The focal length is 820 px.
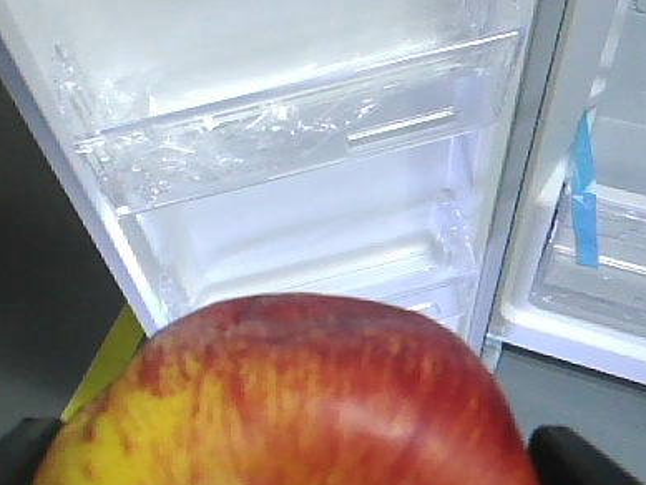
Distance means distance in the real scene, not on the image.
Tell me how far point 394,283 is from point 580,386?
0.51 m

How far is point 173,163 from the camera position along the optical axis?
514 mm

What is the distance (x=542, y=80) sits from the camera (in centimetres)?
66.0

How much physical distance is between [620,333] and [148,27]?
32.60 inches

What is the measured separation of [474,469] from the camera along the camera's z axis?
92 millimetres

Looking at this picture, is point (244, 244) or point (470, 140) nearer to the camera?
point (470, 140)

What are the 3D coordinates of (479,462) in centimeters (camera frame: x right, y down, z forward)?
(1.8, 2.5, 9.3)

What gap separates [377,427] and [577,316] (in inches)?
43.10

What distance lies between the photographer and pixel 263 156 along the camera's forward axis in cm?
53.2

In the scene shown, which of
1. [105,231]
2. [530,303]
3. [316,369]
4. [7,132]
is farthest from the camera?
[7,132]

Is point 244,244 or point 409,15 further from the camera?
point 244,244

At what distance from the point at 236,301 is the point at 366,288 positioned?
2.216 feet

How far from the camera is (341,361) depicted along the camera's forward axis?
96 millimetres

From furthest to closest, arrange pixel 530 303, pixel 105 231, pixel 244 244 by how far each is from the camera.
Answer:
pixel 530 303, pixel 244 244, pixel 105 231

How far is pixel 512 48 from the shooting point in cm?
49.7

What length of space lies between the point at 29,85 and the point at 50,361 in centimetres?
85.5

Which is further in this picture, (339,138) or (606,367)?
(606,367)

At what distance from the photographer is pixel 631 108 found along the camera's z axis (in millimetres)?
1245

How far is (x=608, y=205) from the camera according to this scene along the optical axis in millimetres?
914

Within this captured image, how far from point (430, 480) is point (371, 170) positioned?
0.61 metres

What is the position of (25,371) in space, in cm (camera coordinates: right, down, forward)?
(-46.2, 20.0, 125.7)

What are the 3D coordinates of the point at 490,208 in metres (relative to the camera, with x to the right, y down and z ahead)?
(0.154, -0.031, 0.757)

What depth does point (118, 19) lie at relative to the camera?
1.657 ft
